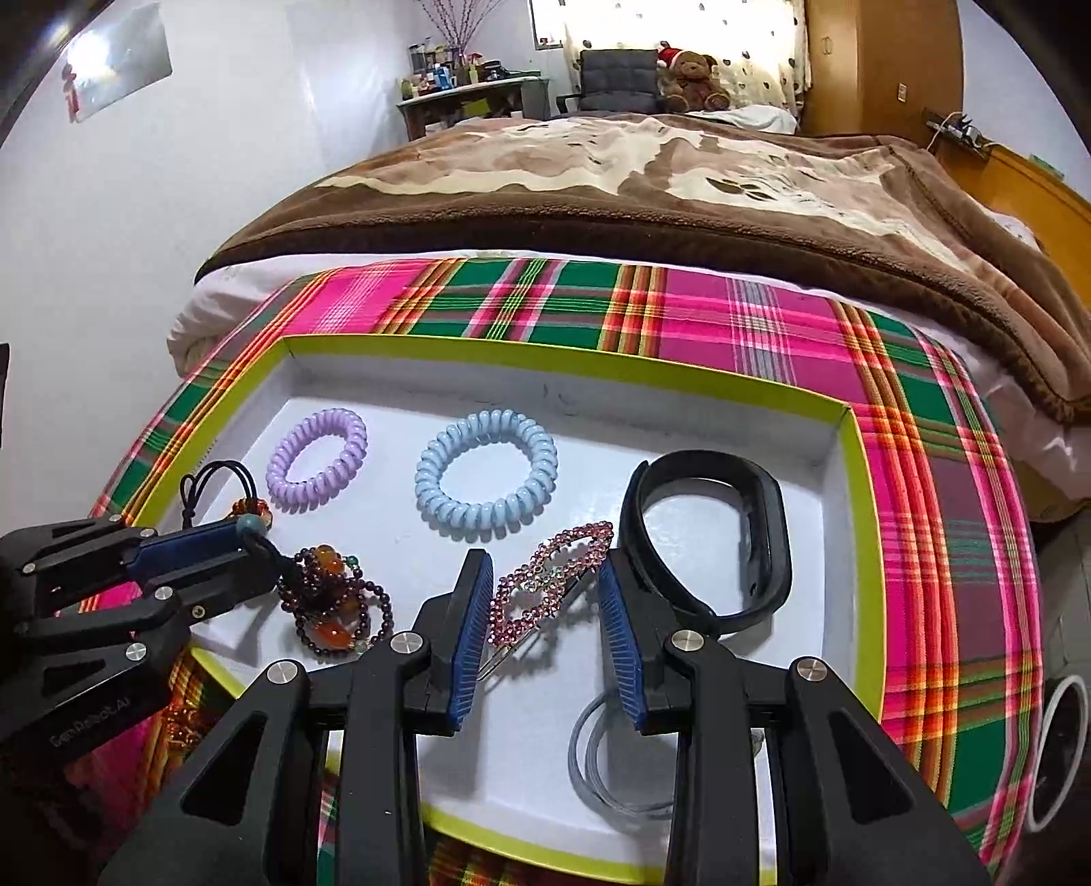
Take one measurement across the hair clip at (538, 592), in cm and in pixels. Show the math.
Real size ≈ 1.9 cm
Edges: (516, 568), (557, 613)
Size in the image = sqrt((557 - 516)^2 + (613 - 568)^2) = 61 px
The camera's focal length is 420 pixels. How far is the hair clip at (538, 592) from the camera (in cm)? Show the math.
Depth = focal length * real size / size in the image = 420 * 1.9 / 61 = 13.1 cm
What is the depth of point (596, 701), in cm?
10.3
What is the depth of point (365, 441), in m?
0.171
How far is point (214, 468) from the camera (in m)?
0.158
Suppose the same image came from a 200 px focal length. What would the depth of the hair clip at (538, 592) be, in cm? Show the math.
Depth = focal length * real size / size in the image = 200 * 1.9 / 61 = 6.2 cm
